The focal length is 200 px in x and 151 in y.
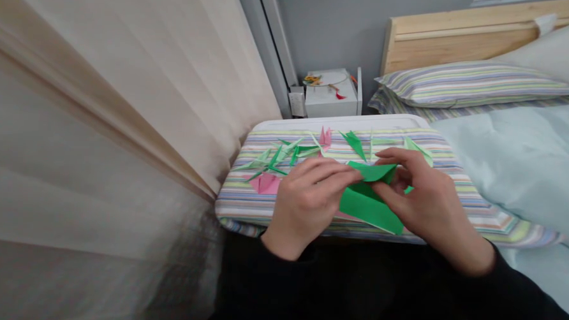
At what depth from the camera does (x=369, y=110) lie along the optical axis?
4.687 feet

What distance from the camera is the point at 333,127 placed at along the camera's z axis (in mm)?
536

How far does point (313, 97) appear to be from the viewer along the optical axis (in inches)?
35.69

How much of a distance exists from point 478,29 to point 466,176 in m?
1.150

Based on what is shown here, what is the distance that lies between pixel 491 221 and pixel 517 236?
52mm

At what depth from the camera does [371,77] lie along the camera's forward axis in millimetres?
1239

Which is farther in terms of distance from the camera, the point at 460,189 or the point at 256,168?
the point at 256,168

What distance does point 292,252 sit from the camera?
0.227 meters

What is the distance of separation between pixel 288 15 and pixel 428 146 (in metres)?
1.228

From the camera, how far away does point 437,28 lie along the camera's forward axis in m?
0.784

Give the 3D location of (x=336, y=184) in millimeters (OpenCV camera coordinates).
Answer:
(53, 33, 204)

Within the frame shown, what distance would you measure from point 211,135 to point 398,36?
43.87 inches

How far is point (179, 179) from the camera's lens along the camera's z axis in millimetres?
376

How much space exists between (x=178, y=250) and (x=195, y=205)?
0.311 feet

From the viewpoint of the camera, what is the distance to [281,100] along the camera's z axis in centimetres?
97.6

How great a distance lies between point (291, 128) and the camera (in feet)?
1.836

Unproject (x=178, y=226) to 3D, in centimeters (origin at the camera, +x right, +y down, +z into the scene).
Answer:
(-17.5, 14.6, 40.2)

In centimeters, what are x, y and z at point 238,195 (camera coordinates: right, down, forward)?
(-8.9, 9.1, 44.6)

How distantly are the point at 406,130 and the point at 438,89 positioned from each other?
0.494 meters
